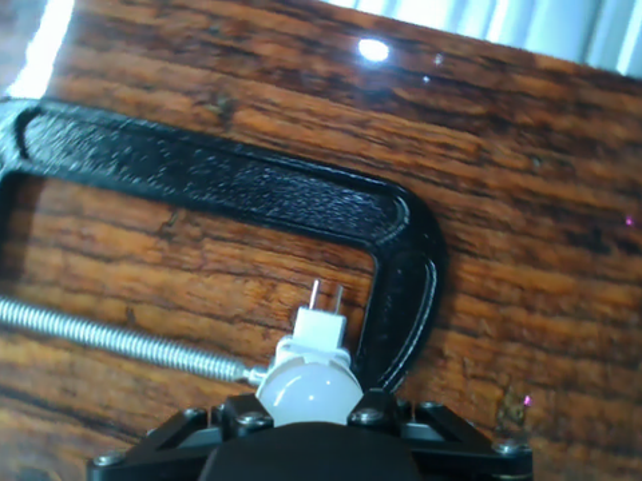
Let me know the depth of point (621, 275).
35.5 centimetres
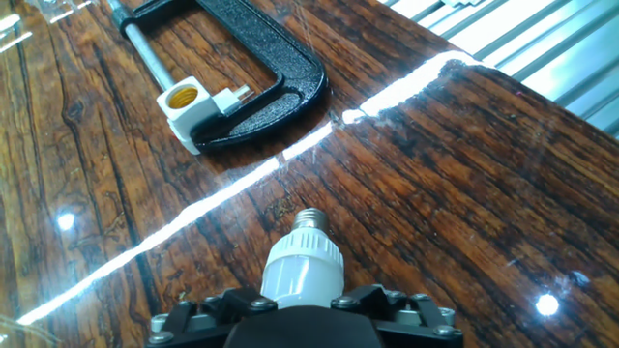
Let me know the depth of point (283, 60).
41.1 centimetres
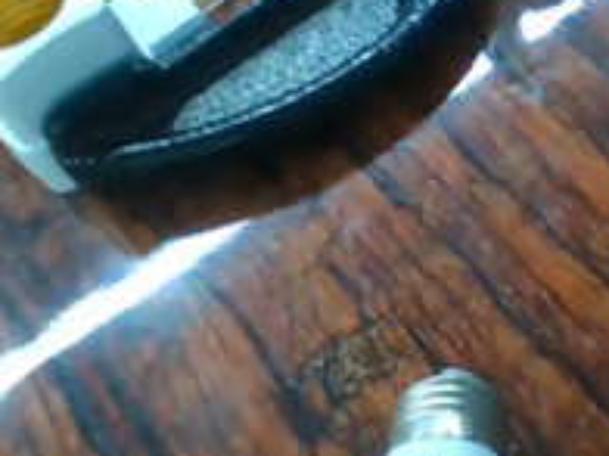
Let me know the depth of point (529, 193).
34.5 centimetres
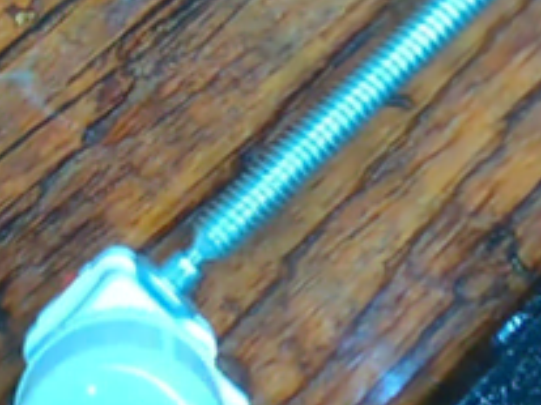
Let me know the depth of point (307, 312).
37.1 centimetres
